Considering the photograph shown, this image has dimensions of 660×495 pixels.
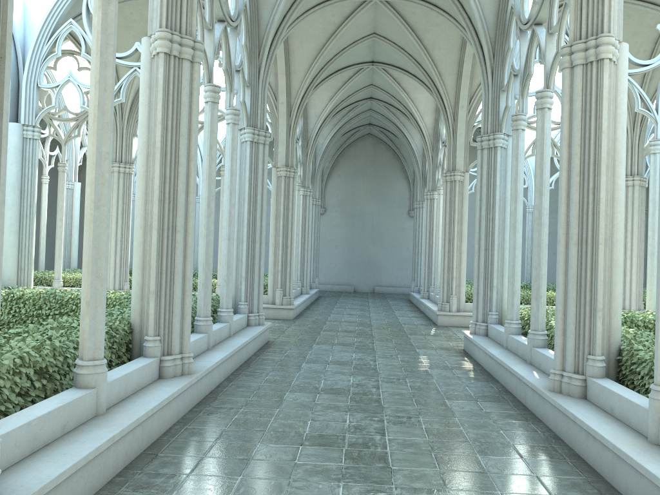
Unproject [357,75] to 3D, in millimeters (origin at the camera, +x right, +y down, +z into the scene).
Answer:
(877, -5517, 18291)

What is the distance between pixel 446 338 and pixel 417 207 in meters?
11.4

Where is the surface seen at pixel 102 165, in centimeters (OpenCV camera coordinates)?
(-187, -67, 469)

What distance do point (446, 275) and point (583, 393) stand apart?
9.41 m

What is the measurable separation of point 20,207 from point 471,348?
8.99m

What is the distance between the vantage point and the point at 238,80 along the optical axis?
32.1 ft

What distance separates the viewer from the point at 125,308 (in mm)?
7978

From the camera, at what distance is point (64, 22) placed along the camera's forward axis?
1169cm

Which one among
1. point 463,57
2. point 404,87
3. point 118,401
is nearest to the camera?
point 118,401

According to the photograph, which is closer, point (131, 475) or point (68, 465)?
point (68, 465)

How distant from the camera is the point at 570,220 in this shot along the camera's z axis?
603cm

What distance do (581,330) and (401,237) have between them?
22.1 m

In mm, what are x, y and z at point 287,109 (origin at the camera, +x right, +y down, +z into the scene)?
(-1146, -3697, 15284)

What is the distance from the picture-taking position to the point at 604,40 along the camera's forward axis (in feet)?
19.0

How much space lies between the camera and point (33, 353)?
4.45 metres

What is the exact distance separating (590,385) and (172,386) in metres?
4.18

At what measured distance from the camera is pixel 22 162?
11121 mm

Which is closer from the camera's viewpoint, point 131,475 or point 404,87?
point 131,475

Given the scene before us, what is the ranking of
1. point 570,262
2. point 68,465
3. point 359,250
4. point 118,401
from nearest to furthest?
point 68,465
point 118,401
point 570,262
point 359,250

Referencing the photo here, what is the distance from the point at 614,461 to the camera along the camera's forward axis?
4.45 metres

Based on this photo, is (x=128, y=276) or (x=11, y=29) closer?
(x=11, y=29)

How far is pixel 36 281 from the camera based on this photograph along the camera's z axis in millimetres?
16349

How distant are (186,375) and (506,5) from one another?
27.2 ft
